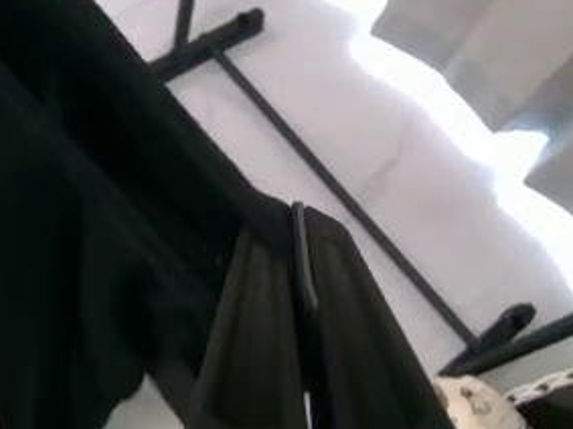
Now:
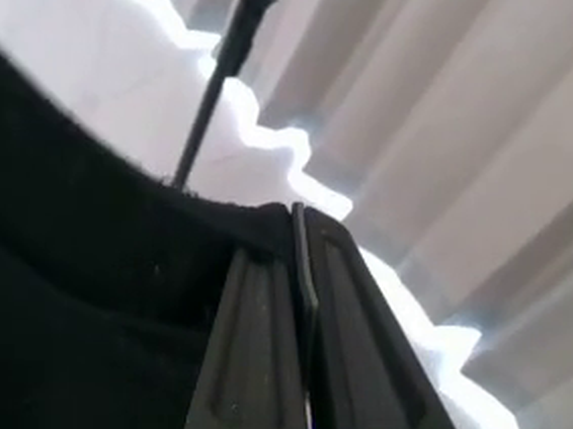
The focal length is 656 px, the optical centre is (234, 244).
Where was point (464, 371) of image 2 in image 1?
[527, 181]
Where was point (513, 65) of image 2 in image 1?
out of view
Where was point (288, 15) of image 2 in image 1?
out of view
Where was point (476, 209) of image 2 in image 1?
out of view
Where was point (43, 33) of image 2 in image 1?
out of view
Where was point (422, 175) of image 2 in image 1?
out of view
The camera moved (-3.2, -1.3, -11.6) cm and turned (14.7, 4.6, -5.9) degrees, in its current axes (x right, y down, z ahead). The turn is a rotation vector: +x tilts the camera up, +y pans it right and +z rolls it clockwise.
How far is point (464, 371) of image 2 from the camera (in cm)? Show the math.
Same point in image 1: (527, 181)
Lens distortion: small
Corrected for the turn = (527, 181) rotated by (-14.7, -4.6, 5.9) degrees = (465, 377)
Parallax in y = 377 − 371 = 6 px, too small to triangulate
Depth ≈ 134.5 cm
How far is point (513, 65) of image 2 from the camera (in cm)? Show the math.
Same point in image 1: out of view, so can't triangulate
Depth ≈ 110.5 cm
